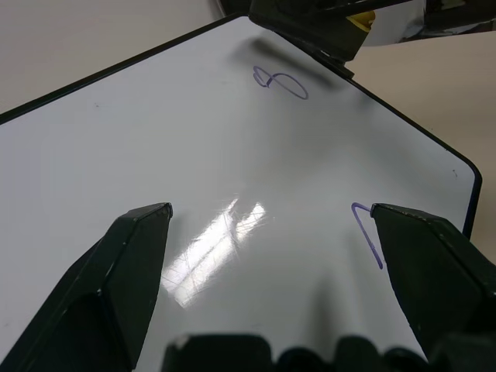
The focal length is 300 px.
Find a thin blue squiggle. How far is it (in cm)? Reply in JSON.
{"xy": [257, 70], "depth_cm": 18.3}
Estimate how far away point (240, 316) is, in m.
0.106
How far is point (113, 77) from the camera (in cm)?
14.2
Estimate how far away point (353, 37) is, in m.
0.151
